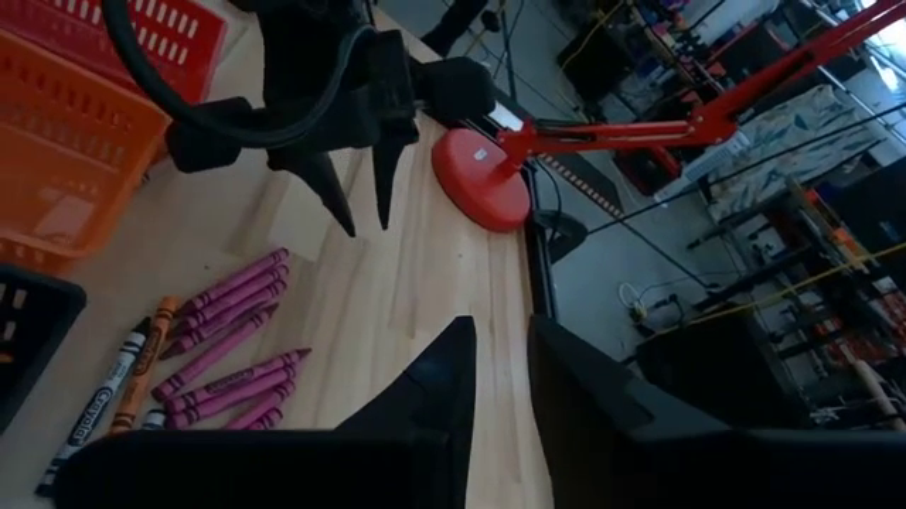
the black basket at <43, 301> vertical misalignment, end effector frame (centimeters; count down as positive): +3
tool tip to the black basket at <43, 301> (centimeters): 21
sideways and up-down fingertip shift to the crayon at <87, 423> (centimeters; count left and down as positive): (+18, +9)
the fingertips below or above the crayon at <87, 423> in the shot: above
